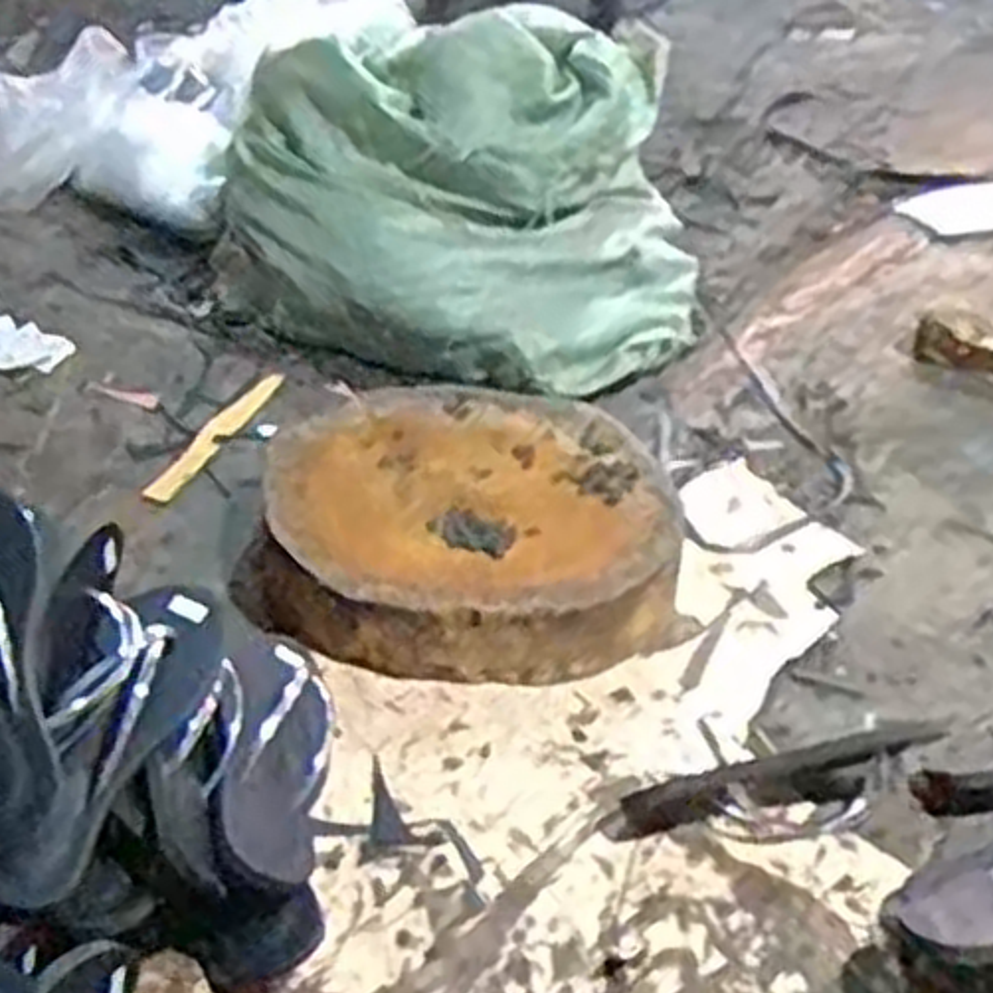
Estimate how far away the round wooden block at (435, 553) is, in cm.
122.3
